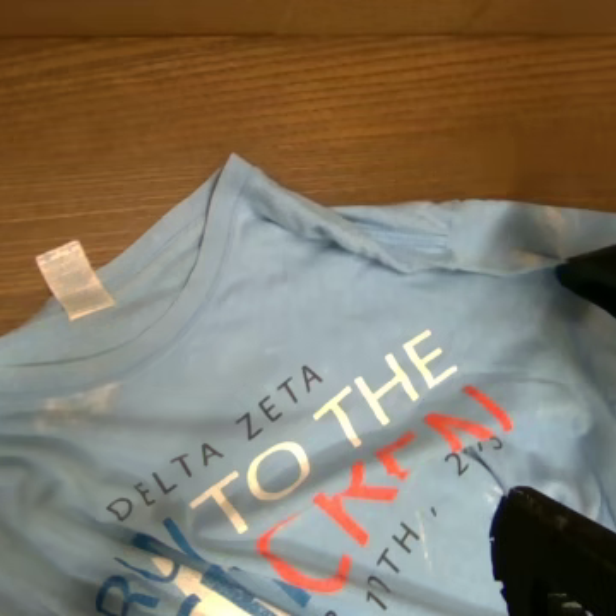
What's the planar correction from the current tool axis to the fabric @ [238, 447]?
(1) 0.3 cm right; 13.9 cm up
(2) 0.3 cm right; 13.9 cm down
2
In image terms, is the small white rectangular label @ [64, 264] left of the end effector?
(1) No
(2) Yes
2
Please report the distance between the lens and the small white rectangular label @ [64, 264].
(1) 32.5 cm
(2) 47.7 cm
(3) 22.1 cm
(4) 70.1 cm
1
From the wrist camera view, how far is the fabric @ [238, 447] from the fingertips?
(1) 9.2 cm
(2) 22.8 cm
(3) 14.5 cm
2
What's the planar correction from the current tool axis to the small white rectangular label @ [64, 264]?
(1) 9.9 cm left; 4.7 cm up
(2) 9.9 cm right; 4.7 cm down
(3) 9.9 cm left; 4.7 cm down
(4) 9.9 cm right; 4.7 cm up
3
